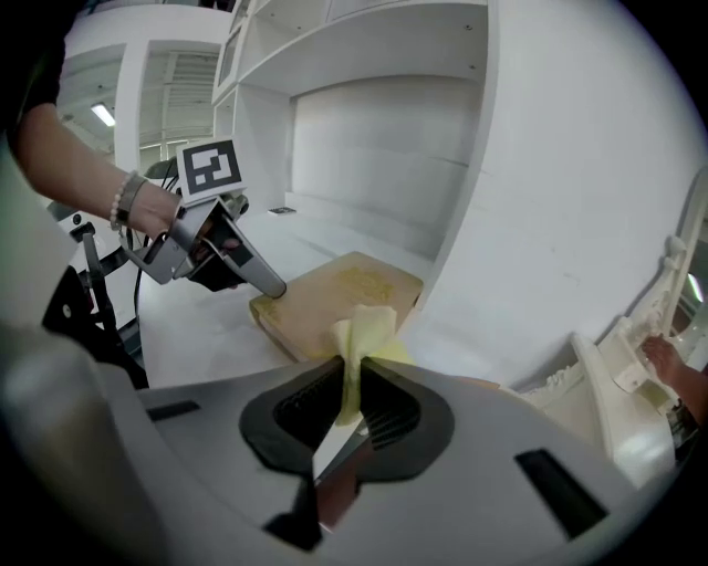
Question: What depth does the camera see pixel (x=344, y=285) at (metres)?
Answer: 0.242m.

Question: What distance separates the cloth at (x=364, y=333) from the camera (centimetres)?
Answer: 10.9cm.

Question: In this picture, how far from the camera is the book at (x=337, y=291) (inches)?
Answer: 9.0in.

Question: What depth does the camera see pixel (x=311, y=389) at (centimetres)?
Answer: 6.9cm.

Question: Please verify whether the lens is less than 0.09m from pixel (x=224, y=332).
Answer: No.

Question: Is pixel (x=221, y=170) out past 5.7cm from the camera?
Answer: Yes.

